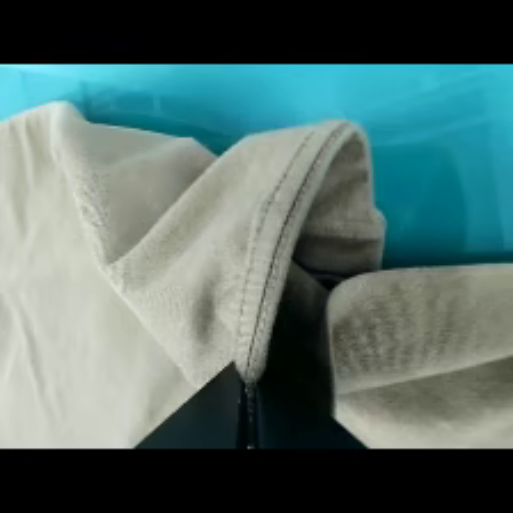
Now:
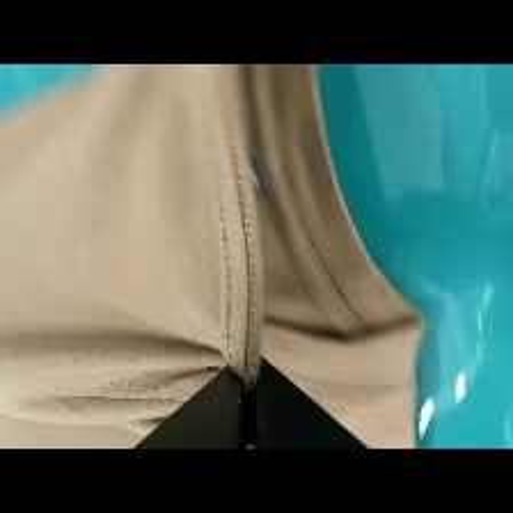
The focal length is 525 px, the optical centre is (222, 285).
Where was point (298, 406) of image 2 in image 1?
on the gripper
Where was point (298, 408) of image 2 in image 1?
on the gripper
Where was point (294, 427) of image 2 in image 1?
on the gripper
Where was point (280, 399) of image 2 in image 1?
on the gripper
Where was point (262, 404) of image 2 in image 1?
on the gripper
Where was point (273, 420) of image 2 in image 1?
on the gripper
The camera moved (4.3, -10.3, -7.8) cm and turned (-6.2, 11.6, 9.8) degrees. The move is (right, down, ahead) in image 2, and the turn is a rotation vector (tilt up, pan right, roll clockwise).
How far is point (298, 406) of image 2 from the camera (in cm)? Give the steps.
Same point in image 1: it moves with the camera, so can't triangulate
Depth by eye ≈ 12.5 cm
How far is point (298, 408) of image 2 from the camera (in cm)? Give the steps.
Same point in image 1: it moves with the camera, so can't triangulate
Depth by eye ≈ 12.4 cm
